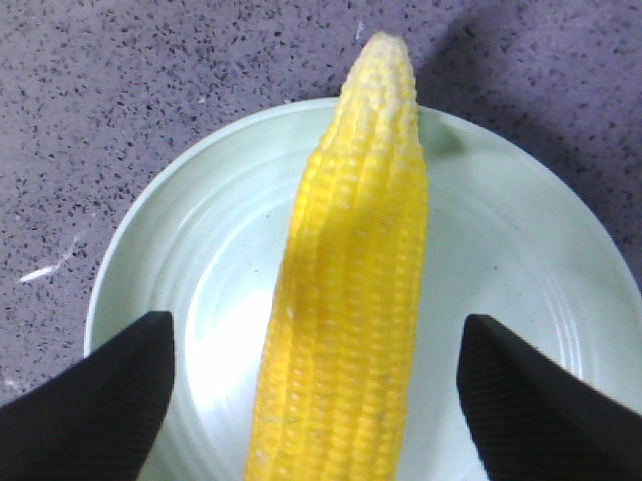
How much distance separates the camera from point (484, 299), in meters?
Close to 0.182 meters.
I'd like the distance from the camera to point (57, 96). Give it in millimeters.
Roughly 227 millimeters from the viewpoint.
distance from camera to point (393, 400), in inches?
That's 5.6 inches.
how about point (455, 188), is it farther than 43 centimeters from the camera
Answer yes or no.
No.
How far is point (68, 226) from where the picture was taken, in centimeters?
About 22.7 centimeters from the camera.
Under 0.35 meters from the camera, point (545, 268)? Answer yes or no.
Yes.
